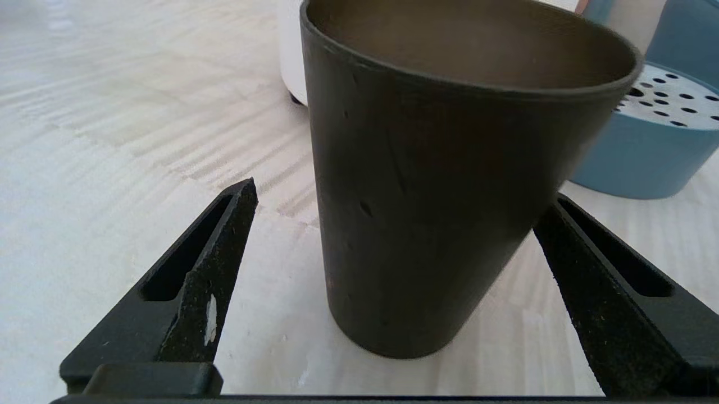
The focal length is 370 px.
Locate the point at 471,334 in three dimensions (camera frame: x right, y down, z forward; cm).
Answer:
(5.1, 6.0, 16.5)

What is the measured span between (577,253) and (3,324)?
0.226m

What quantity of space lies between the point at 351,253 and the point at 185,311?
0.050 m

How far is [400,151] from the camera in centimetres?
7.6

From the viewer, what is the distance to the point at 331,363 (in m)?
0.151

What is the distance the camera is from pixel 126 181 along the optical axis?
0.231 meters

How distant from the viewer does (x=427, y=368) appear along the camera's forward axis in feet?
0.498

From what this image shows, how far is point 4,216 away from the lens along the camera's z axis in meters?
0.203

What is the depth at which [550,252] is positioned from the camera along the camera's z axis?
11.2cm

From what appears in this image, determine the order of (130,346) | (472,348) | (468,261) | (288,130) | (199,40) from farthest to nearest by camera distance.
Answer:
1. (199,40)
2. (288,130)
3. (472,348)
4. (468,261)
5. (130,346)

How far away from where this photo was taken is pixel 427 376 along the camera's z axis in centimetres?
14.9

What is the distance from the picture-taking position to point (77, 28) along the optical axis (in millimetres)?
393

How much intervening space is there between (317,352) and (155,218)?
12.6 centimetres

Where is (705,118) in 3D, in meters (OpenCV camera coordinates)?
(0.217, -0.052, 0.226)

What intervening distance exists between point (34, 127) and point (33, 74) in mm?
89

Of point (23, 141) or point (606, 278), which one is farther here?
point (23, 141)

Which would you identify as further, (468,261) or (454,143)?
(468,261)

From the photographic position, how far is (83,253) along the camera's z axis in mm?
187

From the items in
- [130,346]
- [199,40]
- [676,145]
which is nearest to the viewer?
[130,346]

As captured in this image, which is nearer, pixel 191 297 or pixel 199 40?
pixel 191 297

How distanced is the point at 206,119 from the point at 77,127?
91mm

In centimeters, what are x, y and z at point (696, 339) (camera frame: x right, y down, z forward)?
(6.2, 2.6, 6.6)

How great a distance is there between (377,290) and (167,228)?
0.471 feet
